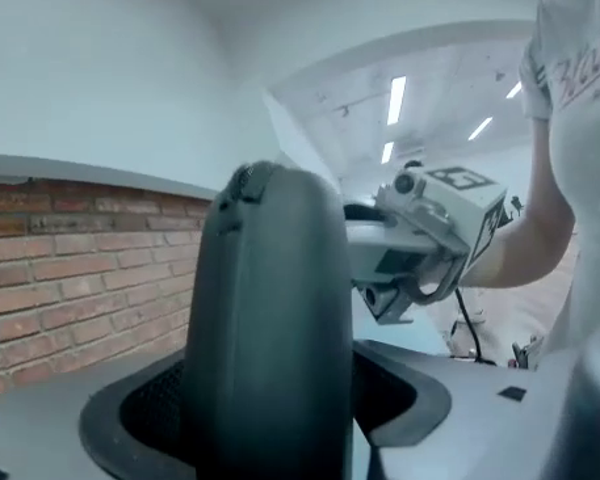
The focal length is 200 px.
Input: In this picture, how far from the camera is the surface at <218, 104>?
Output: about 88.4 centimetres
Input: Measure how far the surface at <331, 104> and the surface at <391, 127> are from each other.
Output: about 138.0 centimetres
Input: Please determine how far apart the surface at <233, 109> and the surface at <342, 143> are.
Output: about 266.0 centimetres
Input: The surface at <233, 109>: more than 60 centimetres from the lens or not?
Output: yes
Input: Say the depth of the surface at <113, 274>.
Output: about 41.9 centimetres
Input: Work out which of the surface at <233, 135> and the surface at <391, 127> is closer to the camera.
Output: the surface at <233, 135>
